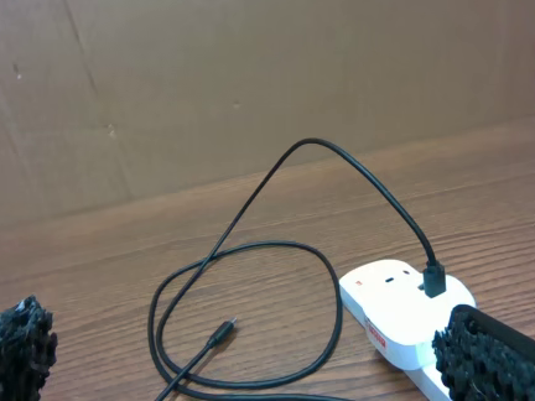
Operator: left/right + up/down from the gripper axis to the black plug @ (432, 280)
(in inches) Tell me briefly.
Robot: Go 4.5 in to the right and 3.8 in down.
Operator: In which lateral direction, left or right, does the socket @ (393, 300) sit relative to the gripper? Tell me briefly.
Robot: I'm going with right.
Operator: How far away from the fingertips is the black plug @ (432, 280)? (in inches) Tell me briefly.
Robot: The black plug @ (432, 280) is 7.9 in away.
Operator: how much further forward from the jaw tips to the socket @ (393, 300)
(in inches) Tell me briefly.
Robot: 5.6 in ahead.
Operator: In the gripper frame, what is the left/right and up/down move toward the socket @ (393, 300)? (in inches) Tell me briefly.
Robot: Go 3.7 in to the right and 4.7 in down.
